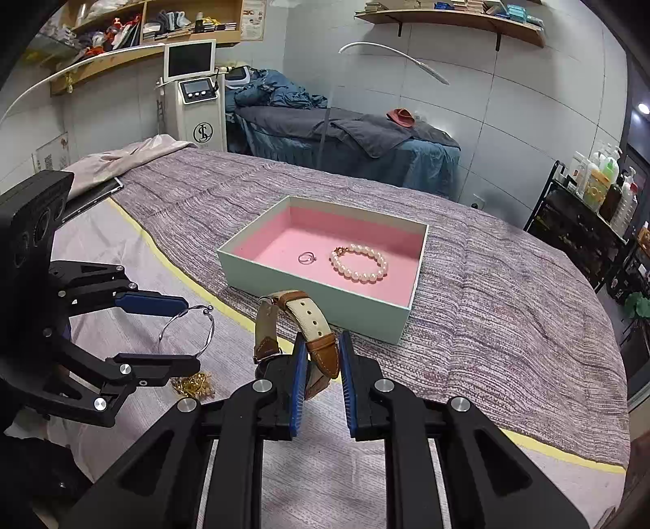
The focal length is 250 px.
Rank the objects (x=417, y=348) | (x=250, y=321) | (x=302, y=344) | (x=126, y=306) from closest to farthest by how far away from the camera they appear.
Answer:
(x=302, y=344), (x=126, y=306), (x=417, y=348), (x=250, y=321)

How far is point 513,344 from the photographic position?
20.0 centimetres

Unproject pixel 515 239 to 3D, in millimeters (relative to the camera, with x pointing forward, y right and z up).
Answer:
(341, 334, 61)

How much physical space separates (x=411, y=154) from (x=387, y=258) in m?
0.69

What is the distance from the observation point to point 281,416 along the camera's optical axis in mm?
66

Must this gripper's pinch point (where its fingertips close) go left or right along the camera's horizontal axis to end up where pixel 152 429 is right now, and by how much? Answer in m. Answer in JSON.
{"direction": "left", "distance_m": 0.053}

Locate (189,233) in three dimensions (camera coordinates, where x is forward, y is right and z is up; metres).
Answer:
(0.339, -0.207, 0.062)

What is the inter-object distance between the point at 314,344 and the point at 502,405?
0.583 feet

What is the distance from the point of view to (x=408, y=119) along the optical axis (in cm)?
79.8

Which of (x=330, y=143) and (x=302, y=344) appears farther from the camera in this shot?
(x=330, y=143)

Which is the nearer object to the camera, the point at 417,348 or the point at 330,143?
the point at 417,348

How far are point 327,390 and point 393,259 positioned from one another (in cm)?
18.3

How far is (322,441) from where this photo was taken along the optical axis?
14.4cm

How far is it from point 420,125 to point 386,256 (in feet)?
3.07

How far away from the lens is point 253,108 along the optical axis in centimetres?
147.4

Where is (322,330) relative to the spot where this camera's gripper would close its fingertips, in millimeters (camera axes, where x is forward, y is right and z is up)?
(-16, -2, 11)

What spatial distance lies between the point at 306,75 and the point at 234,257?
244.6cm

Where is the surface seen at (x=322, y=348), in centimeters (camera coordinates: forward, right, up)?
(10.9, -0.1, -3.3)

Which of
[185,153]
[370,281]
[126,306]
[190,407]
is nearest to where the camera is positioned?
[190,407]

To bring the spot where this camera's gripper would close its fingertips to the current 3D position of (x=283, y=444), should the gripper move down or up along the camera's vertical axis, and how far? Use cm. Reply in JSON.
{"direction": "down", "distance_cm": 8.1}

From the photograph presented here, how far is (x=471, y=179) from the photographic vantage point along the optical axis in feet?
3.68

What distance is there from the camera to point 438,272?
283 millimetres

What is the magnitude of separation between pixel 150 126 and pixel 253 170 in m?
1.44

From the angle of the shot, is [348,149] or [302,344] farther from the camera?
[348,149]

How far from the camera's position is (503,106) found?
30.24 inches

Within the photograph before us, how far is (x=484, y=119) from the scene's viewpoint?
0.89m

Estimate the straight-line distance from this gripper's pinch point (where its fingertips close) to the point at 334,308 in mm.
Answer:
83
